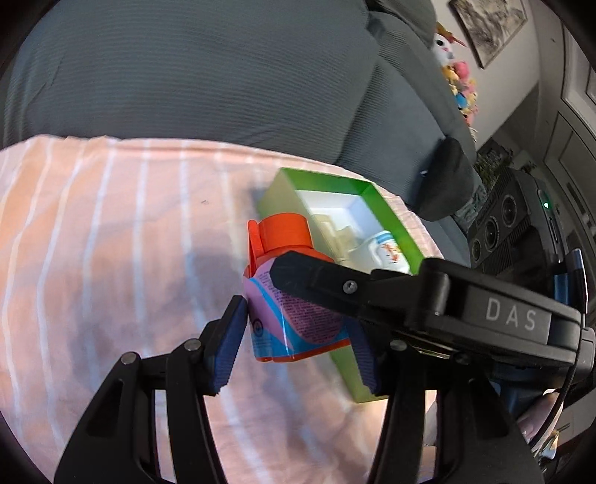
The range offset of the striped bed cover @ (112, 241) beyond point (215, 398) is 0.026 m.
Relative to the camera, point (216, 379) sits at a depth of 0.068 m.
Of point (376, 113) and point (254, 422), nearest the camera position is point (254, 422).
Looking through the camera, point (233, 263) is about 0.228 m away.
